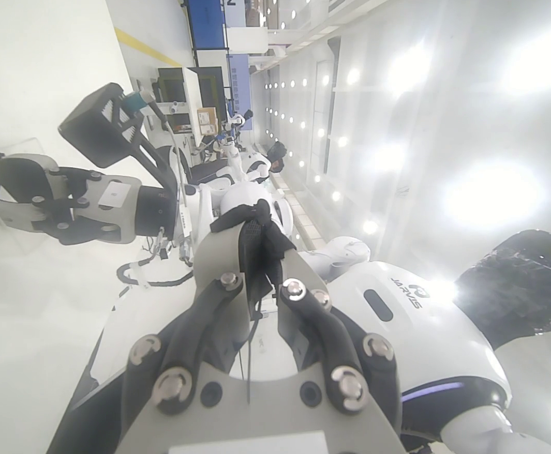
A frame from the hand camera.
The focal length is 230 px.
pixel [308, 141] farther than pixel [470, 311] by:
627 centimeters
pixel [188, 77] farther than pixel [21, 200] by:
161 centimeters
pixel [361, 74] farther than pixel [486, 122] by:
170 centimeters
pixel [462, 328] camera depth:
40 centimeters
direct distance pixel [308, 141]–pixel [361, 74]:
231 centimeters
